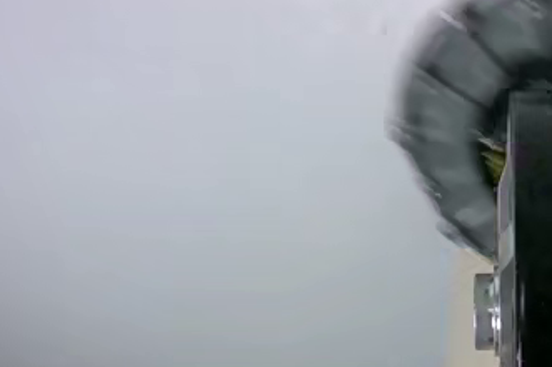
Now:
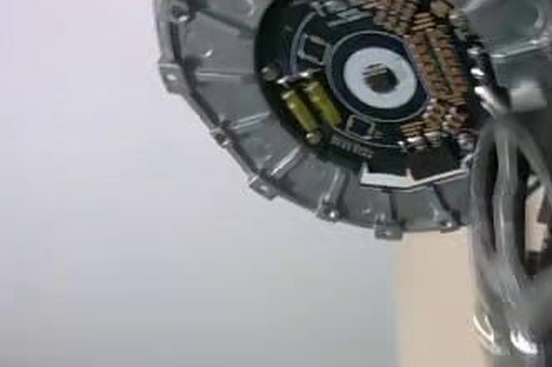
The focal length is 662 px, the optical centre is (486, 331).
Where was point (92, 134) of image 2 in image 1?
[197, 159]
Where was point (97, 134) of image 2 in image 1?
[202, 159]
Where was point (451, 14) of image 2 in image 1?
out of view
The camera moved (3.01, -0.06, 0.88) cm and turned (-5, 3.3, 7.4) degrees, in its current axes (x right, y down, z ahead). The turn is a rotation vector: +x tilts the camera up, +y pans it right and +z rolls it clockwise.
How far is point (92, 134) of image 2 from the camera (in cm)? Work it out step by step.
In image 1: (197, 159)
Lens distortion: too large to triangulate
Depth: about 80.8 cm
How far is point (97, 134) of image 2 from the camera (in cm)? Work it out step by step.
In image 1: (202, 159)
Lens distortion: too large to triangulate
Depth: about 80.9 cm
